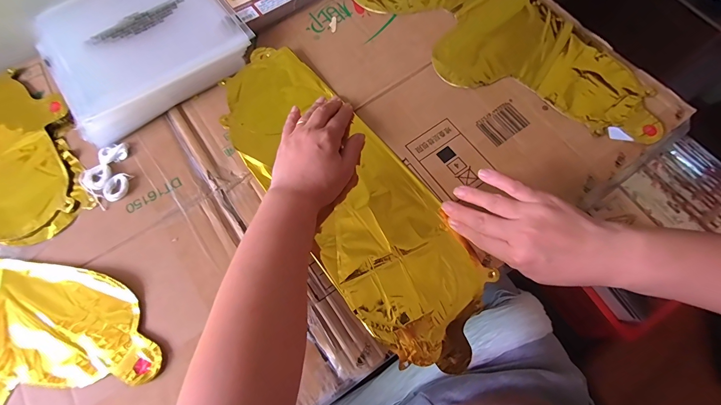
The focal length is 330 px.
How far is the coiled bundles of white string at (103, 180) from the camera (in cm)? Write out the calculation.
Endpoints: (81, 185), (127, 144)
True span: about 7.1 cm
Span in pixels = sqrt((127 - 81)^2 + (185 - 144)^2) = 62 px
Depth = focal length * true span / span in pixels = 330 * 7.1 / 62 = 37.8 cm
